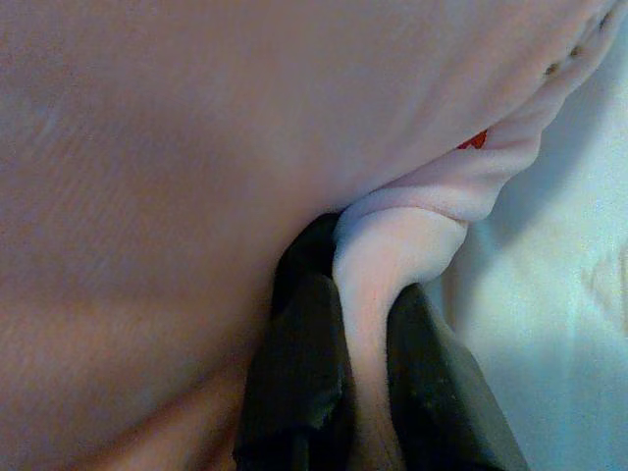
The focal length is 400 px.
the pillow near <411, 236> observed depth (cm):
7.8
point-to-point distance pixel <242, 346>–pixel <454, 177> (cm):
5.5
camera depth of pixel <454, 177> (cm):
8.4
